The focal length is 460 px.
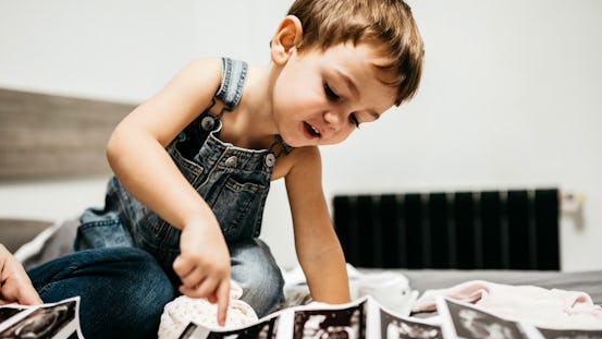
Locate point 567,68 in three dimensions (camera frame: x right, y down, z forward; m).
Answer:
(1.11, -0.42, 1.98)

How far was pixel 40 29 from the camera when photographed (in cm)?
153

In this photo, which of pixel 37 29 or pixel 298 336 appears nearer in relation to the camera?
pixel 298 336

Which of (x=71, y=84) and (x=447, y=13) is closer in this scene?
(x=71, y=84)

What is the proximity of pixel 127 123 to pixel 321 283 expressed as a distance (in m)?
0.43

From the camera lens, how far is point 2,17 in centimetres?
141

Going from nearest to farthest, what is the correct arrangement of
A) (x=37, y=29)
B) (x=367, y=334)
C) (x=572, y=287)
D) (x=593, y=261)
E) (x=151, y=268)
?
(x=367, y=334), (x=151, y=268), (x=572, y=287), (x=37, y=29), (x=593, y=261)

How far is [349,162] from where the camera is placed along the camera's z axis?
2.21 meters

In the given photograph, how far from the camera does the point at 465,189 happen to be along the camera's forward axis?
6.87 ft

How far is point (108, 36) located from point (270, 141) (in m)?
1.26

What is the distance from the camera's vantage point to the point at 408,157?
7.08ft

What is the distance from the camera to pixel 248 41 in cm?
184

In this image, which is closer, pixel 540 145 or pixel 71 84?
pixel 71 84

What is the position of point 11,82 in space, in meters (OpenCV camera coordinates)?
(-0.92, -0.28, 1.45)

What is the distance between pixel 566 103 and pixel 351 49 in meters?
1.67

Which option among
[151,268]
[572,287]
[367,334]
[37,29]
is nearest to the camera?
[367,334]

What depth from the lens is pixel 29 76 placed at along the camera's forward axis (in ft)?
4.93

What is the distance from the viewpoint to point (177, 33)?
6.94ft

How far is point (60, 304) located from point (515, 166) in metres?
1.96

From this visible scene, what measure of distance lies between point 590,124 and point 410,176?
0.75 meters

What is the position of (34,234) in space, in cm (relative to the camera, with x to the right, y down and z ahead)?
(-76, 18, 128)

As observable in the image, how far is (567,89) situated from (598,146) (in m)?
0.26

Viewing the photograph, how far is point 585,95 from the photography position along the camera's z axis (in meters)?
1.96
